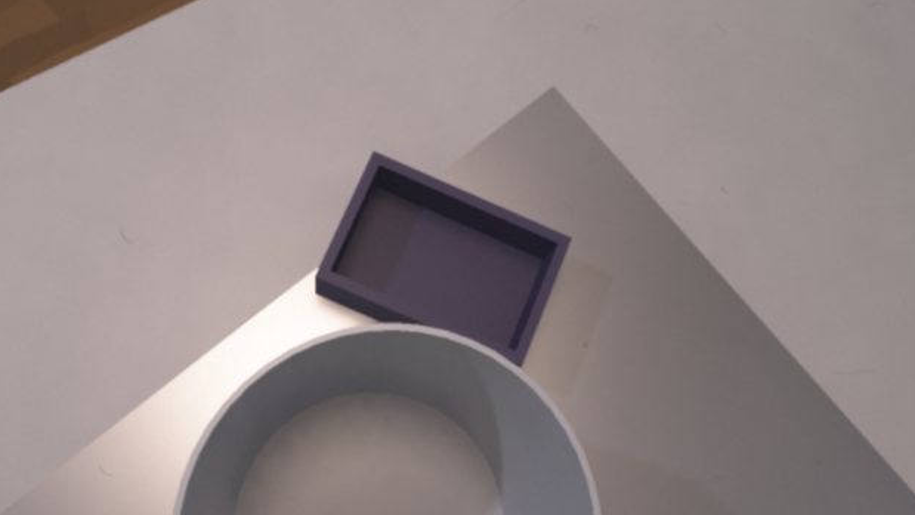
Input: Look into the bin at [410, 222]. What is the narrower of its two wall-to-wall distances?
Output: 39 mm
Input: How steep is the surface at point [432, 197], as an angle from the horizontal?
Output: 90 degrees
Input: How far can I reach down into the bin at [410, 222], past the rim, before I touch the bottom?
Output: 22 mm
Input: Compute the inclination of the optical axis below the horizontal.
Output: 73 degrees
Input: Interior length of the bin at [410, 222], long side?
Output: 64 mm
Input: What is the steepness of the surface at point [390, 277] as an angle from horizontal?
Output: 0 degrees
